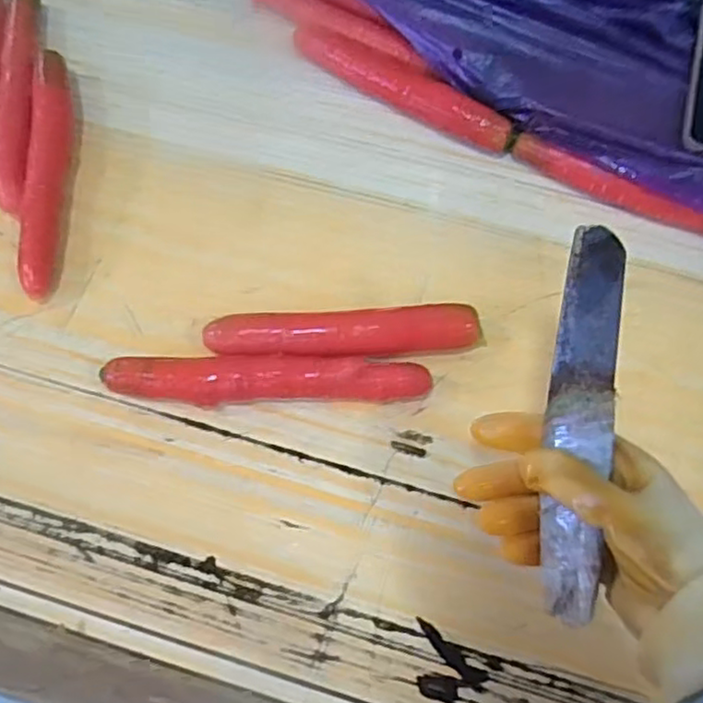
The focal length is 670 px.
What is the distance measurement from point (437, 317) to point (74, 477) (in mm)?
298

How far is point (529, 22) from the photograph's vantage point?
1.971ft

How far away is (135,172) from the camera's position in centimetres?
62.2

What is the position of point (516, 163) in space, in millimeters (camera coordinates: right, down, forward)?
(148, -168, 606)

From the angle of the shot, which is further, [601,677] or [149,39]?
[149,39]

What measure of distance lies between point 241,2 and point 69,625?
2.018ft

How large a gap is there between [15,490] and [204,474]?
13.9 cm

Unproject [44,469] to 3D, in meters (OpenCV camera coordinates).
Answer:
(-0.228, 0.088, 0.502)

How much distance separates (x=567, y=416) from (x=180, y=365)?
0.283 metres

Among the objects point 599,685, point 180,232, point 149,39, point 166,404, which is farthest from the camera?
point 149,39

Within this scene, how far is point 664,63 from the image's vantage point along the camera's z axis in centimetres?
58.5

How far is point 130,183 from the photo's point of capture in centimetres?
61.7

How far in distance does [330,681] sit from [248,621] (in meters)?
0.067

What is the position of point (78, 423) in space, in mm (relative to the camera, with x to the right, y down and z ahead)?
(-209, 55, 517)

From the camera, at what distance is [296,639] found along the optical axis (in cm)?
45.1

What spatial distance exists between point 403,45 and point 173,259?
11.37 inches

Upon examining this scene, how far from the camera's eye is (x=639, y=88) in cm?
57.9

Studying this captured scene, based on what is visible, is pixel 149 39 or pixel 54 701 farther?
pixel 149 39

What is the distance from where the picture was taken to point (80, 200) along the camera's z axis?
0.603 metres

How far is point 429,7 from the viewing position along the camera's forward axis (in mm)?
608

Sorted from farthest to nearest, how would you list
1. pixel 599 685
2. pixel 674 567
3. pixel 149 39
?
pixel 149 39, pixel 599 685, pixel 674 567

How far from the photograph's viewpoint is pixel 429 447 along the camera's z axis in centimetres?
51.1
